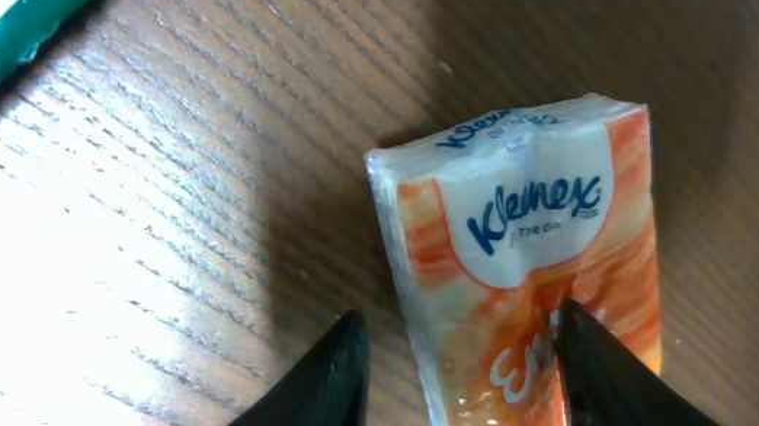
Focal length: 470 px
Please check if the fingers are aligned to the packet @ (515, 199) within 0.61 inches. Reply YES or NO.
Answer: NO
